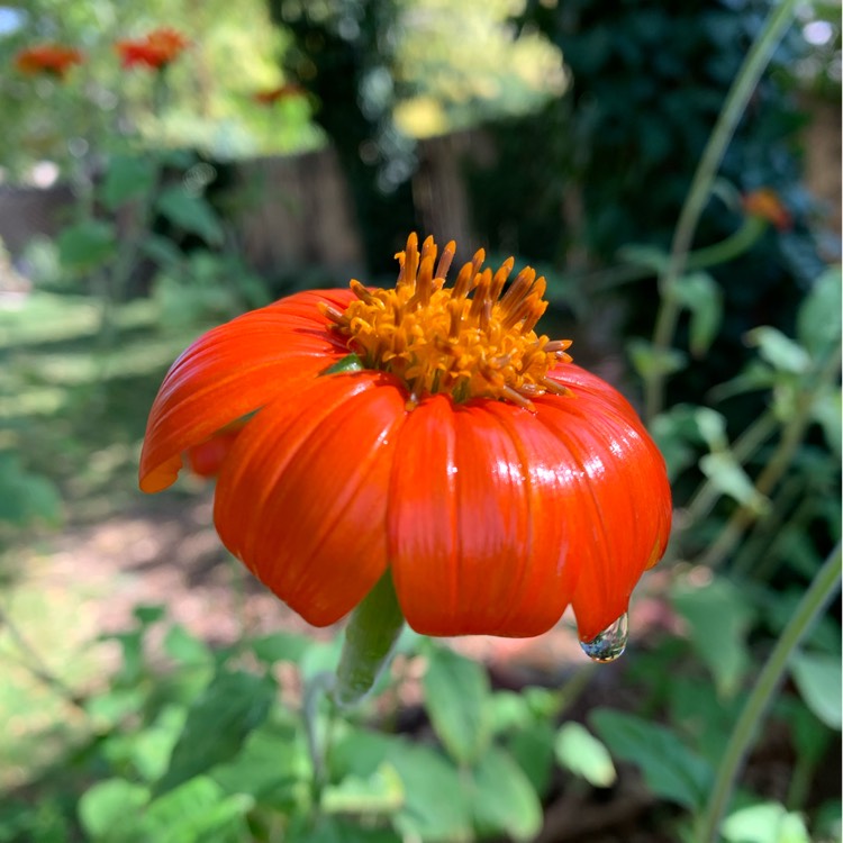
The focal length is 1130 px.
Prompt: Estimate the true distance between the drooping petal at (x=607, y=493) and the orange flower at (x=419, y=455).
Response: 2 centimetres

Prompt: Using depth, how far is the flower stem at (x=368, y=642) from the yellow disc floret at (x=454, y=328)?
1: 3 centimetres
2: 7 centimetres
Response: 1

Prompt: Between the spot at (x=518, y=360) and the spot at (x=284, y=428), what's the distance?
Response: 3 centimetres

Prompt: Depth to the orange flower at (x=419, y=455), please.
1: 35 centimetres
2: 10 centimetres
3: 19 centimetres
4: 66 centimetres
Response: 2

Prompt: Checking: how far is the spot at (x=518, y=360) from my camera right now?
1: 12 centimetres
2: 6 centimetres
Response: 1

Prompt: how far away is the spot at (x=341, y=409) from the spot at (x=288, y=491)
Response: 1 centimetre

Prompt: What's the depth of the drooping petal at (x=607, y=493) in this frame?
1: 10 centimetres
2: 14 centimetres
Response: 1

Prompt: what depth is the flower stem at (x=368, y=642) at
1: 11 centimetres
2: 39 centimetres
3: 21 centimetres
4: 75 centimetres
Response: 1

